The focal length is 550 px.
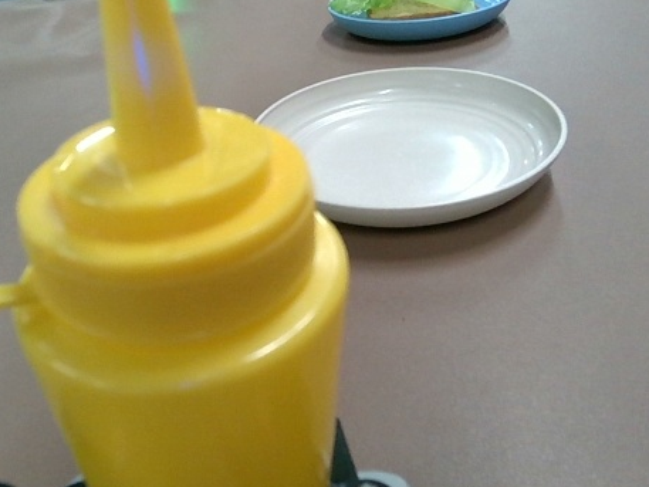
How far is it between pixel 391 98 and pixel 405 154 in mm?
75

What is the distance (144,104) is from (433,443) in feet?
0.572

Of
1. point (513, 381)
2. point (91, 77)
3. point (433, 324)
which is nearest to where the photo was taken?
point (513, 381)

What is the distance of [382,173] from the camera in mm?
351

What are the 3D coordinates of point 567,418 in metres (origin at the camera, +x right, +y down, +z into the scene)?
(0.090, 0.065, 0.207)

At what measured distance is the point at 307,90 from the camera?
16.34 inches

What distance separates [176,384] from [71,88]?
0.575 metres

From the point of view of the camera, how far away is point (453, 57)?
1.702ft

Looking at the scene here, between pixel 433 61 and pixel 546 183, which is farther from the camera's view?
pixel 433 61

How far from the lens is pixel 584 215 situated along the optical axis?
0.306m

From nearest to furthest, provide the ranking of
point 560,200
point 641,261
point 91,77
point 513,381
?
1. point 513,381
2. point 641,261
3. point 560,200
4. point 91,77

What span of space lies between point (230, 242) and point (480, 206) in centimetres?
23.9

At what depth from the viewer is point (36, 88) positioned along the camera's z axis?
570 millimetres

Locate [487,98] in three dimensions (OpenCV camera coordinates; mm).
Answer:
(116, -103, 396)

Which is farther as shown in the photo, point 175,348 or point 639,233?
point 639,233

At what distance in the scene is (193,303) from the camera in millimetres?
68

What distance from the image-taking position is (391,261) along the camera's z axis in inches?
11.29

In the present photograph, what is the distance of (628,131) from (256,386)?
1.245 feet

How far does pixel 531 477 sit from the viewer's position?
189 mm

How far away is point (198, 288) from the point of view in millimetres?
67

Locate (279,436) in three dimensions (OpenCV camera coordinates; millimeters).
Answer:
(-7, 29, 83)

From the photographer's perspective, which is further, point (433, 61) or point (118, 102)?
point (433, 61)

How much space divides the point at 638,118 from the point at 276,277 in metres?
0.397
